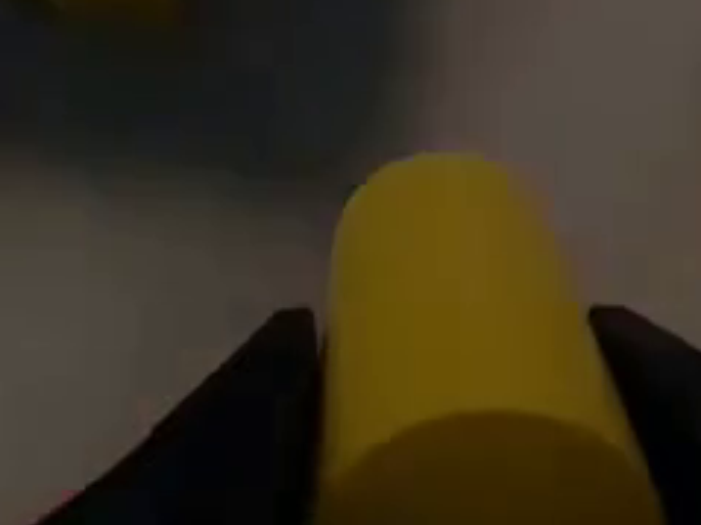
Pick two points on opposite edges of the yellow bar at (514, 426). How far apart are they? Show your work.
True size ≈ 2.5 cm
Opposite edges: (324, 426), (629, 426)
Size in pixels = 629 − 324 = 305 px
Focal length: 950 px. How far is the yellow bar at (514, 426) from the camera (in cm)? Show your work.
Distance from the camera = focal length × true size ÷ size in pixels = 950 × 2.5 ÷ 305 = 7.8 cm
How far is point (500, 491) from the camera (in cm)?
7.6
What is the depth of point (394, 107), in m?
0.247
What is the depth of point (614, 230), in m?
0.235
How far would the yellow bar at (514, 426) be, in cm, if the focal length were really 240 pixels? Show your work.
Distance from the camera = focal length × true size ÷ size in pixels = 240 × 2.5 ÷ 305 = 2.0 cm
